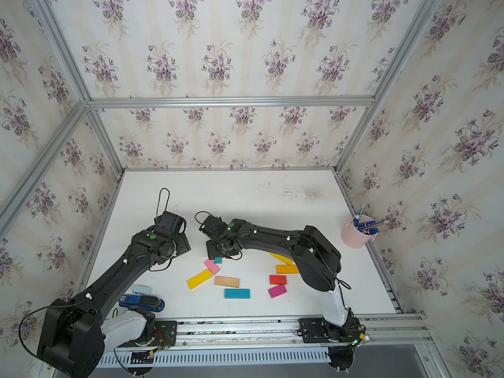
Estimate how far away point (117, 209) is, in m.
1.06
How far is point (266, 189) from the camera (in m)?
1.15
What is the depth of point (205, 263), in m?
0.90
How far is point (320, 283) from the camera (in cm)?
50.8
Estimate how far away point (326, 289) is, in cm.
51.3
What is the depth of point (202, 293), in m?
0.83
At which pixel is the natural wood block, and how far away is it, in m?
(223, 281), 0.856 m
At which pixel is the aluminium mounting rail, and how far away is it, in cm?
(159, 332), 73.6 cm
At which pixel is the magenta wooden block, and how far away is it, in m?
(277, 290), 0.835 m
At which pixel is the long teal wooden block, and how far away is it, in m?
(228, 293), 0.824 m
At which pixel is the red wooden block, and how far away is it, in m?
(281, 279), 0.855 m
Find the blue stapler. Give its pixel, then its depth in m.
(157, 304), 0.799 m
